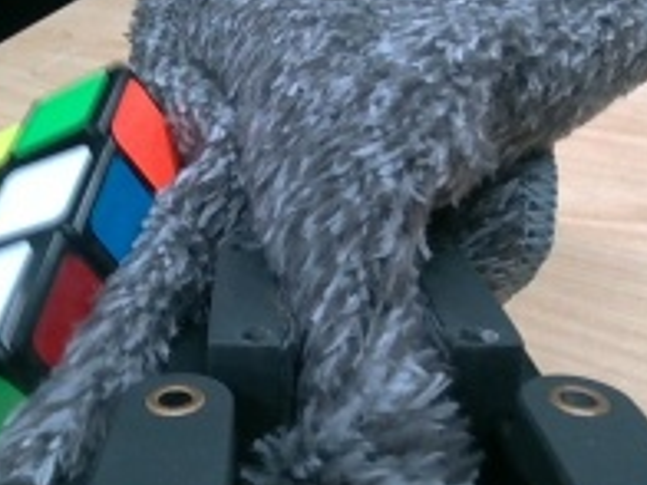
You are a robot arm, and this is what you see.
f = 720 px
In camera coordinates, the surface at <242, 450> has a depth of 0.074 meters.
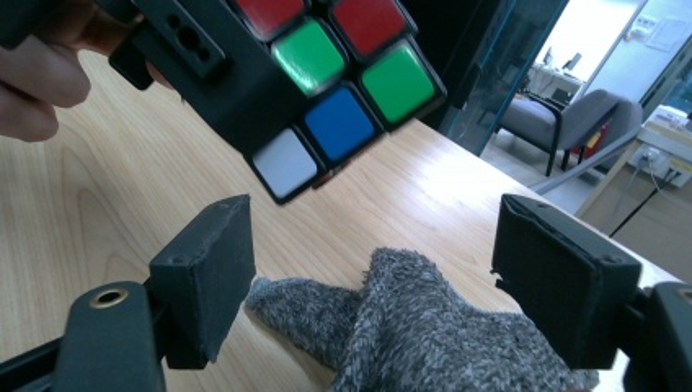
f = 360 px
In camera coordinates, the surface at <261, 89> has a depth of 0.085 meters.
